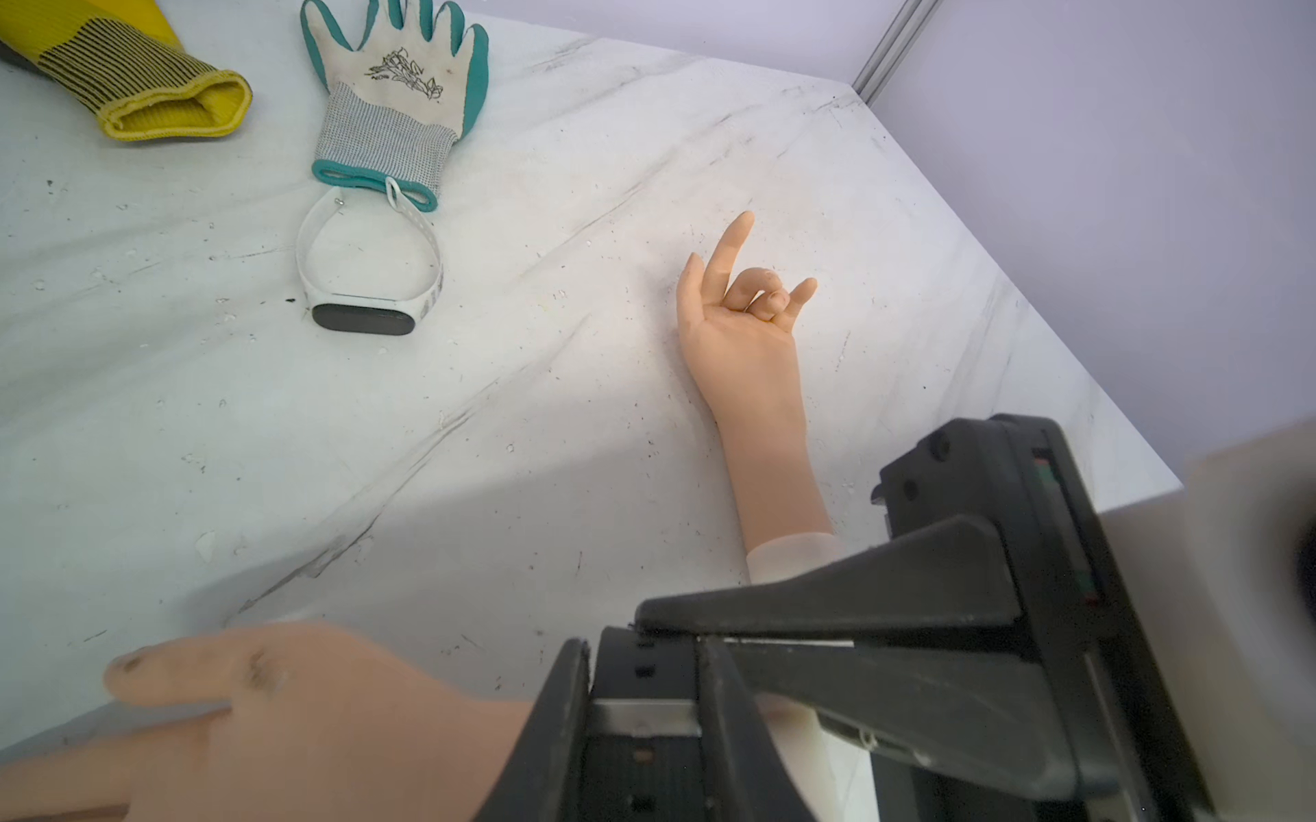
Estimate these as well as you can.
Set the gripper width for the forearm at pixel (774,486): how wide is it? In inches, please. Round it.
Roughly 2in.

